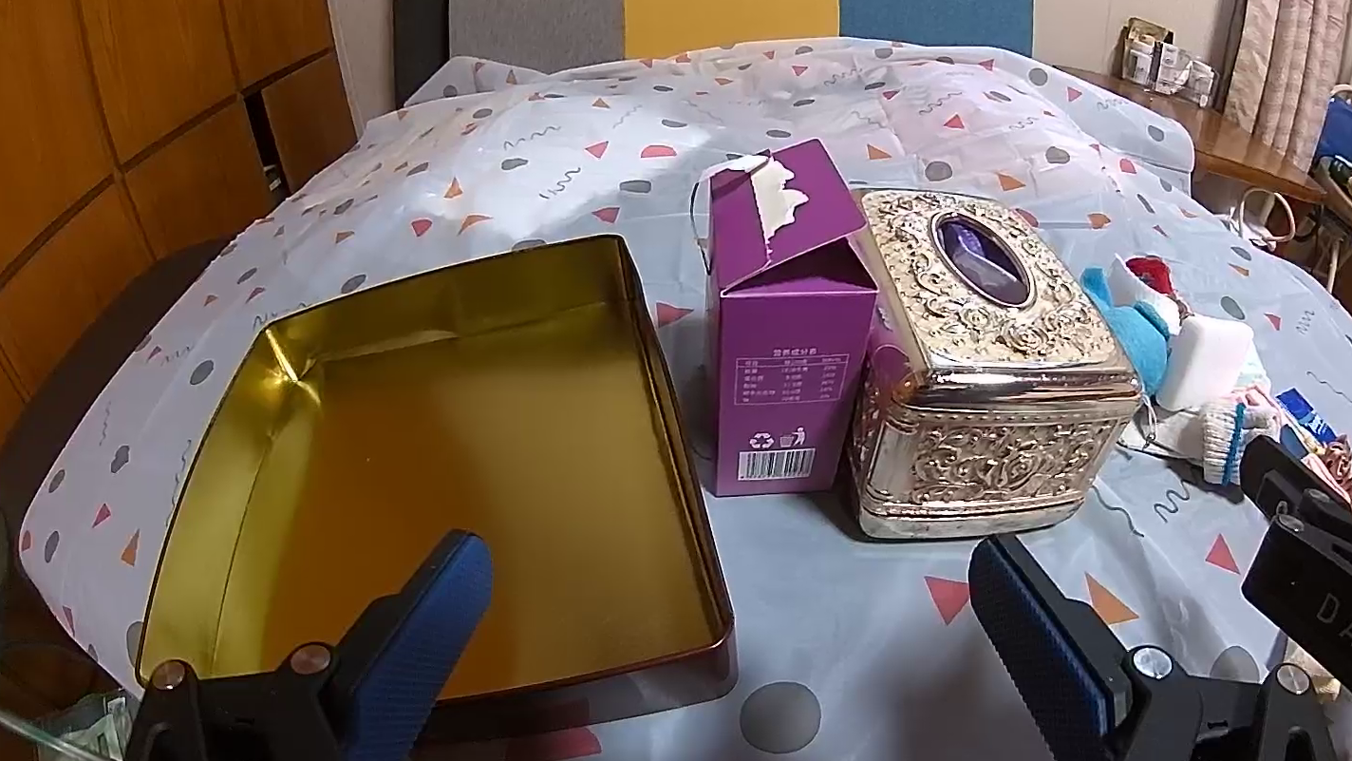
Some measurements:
So how long's the purple box? Reply in plain English.
Answer: Around 163mm long.
Teleop here, how wide is the purple box so I can set the jaws? Reply in plain English.
Answer: Close to 61mm.
Next: the shiny gold metal tray seen at (x=494, y=396) or the purple box, which is closer to the camera? Reply in plain English.
Answer: The purple box.
